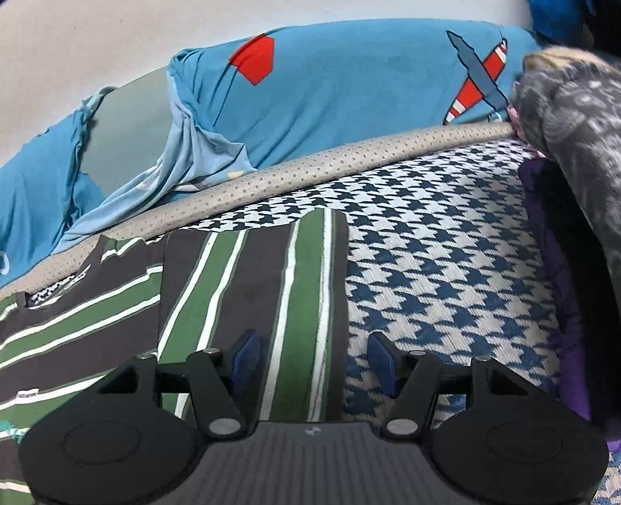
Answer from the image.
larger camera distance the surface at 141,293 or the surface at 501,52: the surface at 501,52
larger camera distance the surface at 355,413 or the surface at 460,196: the surface at 460,196
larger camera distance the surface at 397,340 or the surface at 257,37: the surface at 257,37
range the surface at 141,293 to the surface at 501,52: 54.7 centimetres
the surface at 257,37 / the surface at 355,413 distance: 36.6 centimetres
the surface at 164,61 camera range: 29.0 centimetres
